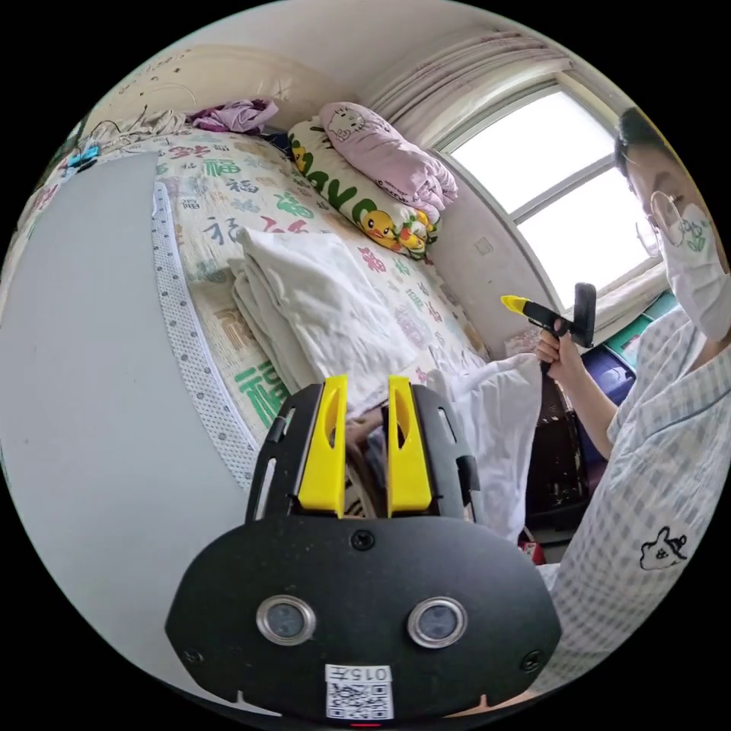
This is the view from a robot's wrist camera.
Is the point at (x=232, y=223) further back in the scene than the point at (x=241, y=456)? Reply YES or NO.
YES
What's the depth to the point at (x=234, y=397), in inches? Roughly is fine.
Around 9 in.
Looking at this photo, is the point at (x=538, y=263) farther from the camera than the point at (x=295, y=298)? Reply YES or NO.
YES
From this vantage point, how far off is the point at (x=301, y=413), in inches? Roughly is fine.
About 4 in.
